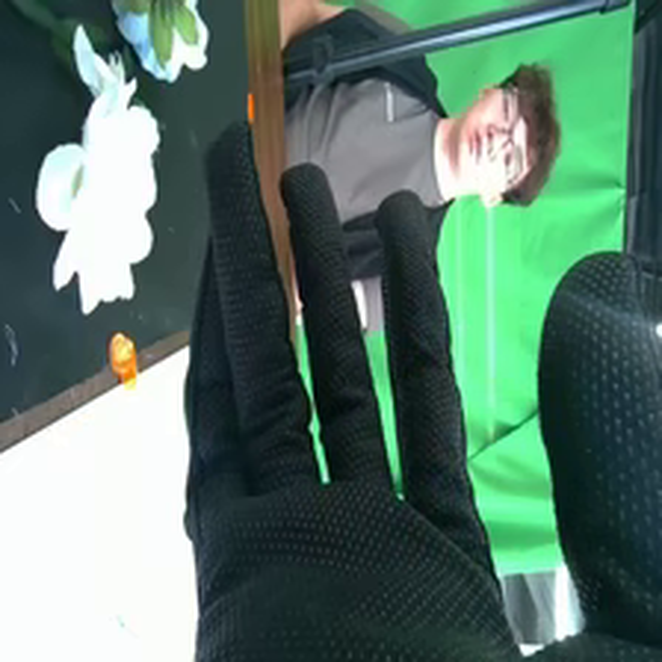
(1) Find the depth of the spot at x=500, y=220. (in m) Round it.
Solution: ~1.36 m
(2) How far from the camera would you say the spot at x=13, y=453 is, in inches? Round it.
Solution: ~5 in
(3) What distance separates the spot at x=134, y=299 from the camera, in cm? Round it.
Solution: ~20 cm
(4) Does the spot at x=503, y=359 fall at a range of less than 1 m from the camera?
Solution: no
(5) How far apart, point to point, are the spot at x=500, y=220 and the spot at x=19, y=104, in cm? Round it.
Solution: ~148 cm
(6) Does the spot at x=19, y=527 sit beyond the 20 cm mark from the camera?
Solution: no
